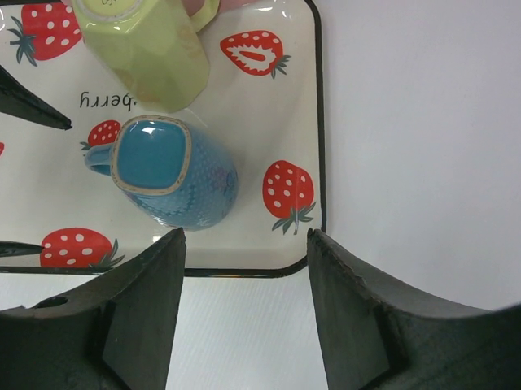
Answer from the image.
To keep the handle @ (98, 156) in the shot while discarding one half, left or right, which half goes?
right

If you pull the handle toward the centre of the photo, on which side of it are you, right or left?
right

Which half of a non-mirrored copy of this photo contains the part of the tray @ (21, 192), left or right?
left

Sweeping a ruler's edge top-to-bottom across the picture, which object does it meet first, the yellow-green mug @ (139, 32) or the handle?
the yellow-green mug

